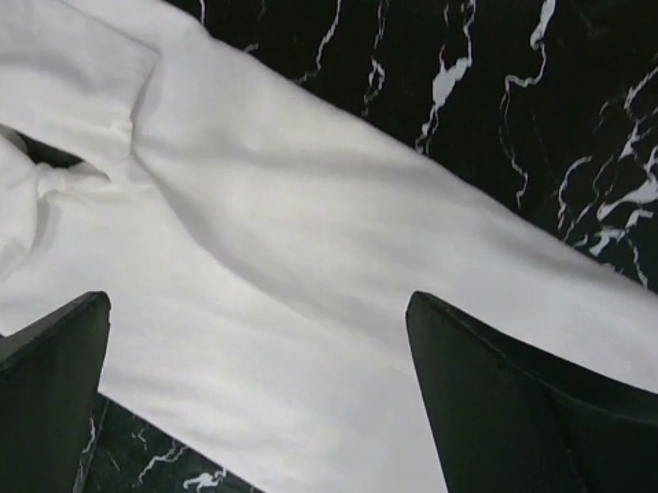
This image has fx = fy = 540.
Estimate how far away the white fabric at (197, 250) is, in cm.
32.5
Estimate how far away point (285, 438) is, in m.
0.33
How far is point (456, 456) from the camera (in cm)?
11.5
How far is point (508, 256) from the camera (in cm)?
29.6
